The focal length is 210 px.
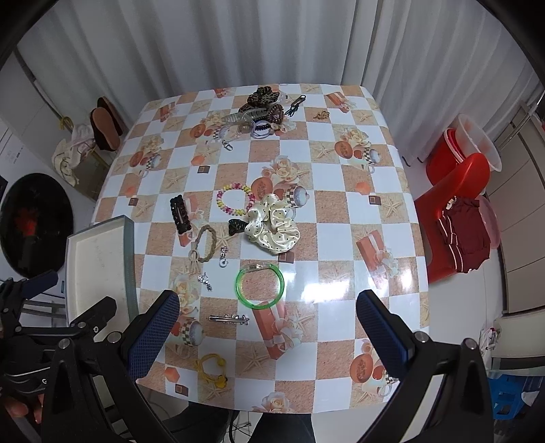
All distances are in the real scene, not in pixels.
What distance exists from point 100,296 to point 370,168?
63.0 cm

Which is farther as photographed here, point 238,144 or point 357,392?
point 238,144

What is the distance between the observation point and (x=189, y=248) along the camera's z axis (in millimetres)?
355

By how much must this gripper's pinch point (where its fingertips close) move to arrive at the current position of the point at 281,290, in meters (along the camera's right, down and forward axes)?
(0.022, 0.055, 0.194)

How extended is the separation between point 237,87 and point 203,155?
29.6cm

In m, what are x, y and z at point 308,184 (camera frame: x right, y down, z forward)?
(0.078, -0.090, 0.386)

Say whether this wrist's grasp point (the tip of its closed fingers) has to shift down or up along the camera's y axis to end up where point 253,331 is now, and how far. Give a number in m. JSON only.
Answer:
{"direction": "down", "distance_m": 0.118}

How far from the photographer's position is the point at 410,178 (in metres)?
1.048

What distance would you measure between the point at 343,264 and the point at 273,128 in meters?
0.326

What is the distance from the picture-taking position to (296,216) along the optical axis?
36.5 cm

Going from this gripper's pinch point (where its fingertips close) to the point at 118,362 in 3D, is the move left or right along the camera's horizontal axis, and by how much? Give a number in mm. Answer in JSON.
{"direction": "left", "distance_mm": 58}

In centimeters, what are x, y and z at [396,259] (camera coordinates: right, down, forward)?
(23.0, 4.8, 32.0)

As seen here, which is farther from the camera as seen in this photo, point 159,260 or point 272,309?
point 159,260

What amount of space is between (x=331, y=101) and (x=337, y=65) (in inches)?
11.60

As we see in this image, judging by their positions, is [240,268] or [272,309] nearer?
[272,309]

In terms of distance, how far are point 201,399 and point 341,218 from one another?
406mm

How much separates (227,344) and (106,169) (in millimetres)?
1592

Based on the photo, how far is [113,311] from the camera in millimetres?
133

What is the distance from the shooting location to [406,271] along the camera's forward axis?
1.012 feet

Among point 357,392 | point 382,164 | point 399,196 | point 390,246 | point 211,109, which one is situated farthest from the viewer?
point 211,109

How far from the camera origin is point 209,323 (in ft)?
1.014

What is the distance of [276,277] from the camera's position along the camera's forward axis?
33.0cm

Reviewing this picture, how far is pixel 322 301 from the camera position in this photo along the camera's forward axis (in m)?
0.312

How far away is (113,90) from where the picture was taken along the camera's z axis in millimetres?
560

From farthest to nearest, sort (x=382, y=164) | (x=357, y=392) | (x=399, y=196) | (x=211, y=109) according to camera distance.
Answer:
(x=211, y=109)
(x=382, y=164)
(x=399, y=196)
(x=357, y=392)

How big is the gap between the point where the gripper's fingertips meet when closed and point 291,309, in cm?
20.4

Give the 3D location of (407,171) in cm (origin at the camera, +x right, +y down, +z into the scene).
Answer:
(88.4, -38.2, 106.4)
